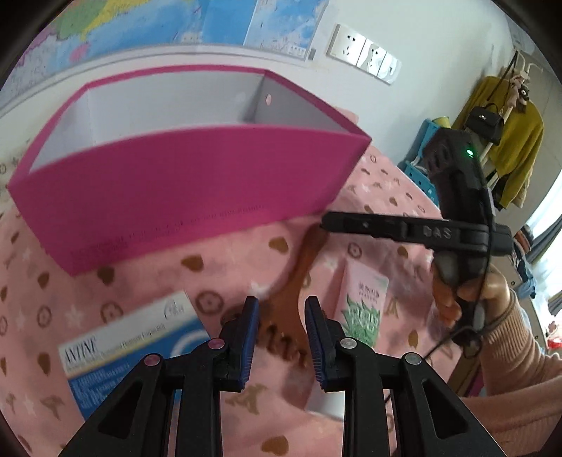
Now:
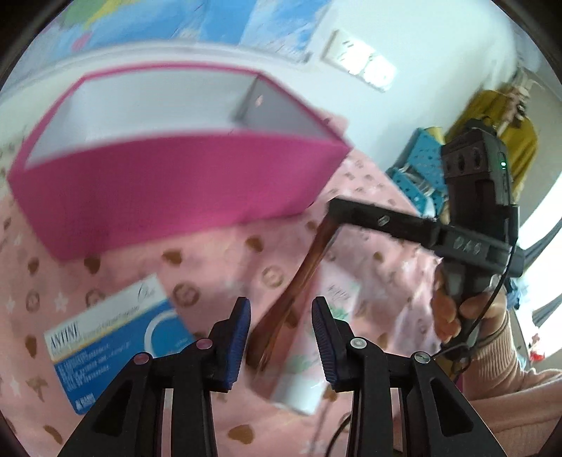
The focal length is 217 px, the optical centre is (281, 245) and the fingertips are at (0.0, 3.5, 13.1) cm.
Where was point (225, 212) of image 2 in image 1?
[246, 213]
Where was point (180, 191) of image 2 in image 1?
[197, 192]
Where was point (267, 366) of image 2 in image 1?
[300, 373]
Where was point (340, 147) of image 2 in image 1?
[358, 139]
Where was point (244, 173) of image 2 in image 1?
[264, 171]
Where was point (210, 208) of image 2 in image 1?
[230, 209]
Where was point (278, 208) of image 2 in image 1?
[300, 206]
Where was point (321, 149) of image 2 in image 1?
[339, 142]
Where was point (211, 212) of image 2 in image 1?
[231, 215]
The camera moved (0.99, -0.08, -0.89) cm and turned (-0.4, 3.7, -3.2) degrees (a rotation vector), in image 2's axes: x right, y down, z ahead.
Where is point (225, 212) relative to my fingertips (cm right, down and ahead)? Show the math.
Same point in image 1: (246, 213)
Lens distortion: small
With the camera's turn undone = (246, 213) rotated by (0.4, -3.7, 3.2) degrees = (233, 209)
Disparity in x = 233 - 225 = 8 px, too small to triangulate
Depth: about 18.7 cm
Right of the camera: about -5.0 cm
Down from the camera: about -3.0 cm
From the fingertips = (right, down, depth) - fingertips = (-5.0, -3.0, 18.7) - (0.0, 3.5, 13.1) = (-5.0, -6.5, 5.6) cm
Would closing now pinch that exact spot? no
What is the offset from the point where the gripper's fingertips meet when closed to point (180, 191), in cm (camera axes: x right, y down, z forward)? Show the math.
Same point in image 1: (197, 192)
Lens distortion: too large to triangulate
Depth: about 14.0 cm
Right of the camera: about -7.2 cm
Down from the camera: about -3.9 cm
From the fingertips = (right, down, depth) - fingertips = (-7.2, -3.9, 14.0) - (0.0, 3.5, 13.1) = (-7.2, -7.4, 0.9) cm
Would closing now pinch that exact spot? no
